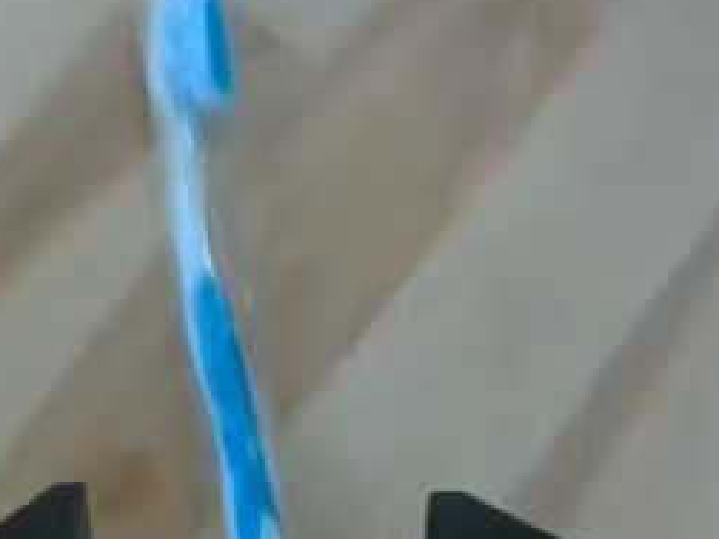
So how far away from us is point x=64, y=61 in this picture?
20.2 cm

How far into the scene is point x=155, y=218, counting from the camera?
19.7 cm

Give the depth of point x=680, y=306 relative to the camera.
21.3 cm

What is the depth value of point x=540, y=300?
20.8 cm

